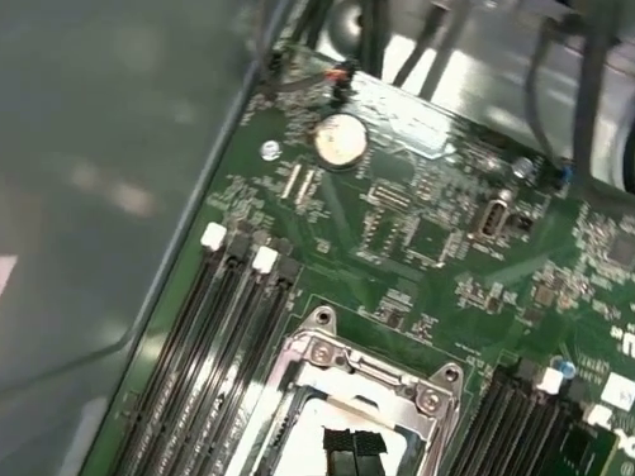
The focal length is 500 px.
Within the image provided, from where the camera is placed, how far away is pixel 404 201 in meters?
0.205

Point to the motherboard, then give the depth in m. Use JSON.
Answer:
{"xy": [426, 228], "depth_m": 0.204}

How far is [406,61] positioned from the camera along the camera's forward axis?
223mm

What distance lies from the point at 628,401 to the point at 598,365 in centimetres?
2.0

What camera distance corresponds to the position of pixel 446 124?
20.6 centimetres

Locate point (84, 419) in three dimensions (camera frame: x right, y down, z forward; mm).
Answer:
(-89, 70, 189)

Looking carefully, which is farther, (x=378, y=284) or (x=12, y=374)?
(x=378, y=284)

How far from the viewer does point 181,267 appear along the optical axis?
7.95 inches

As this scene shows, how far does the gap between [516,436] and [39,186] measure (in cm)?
19.1

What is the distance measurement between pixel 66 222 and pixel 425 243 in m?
0.135

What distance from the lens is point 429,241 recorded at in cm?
20.4

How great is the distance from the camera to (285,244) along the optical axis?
203 millimetres

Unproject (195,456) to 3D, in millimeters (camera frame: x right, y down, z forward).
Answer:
(-49, 88, 198)

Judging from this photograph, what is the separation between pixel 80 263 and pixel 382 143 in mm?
124

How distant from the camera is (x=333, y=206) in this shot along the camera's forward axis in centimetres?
20.5

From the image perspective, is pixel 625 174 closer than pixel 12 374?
No

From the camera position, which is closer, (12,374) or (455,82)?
(12,374)

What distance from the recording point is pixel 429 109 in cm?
20.6
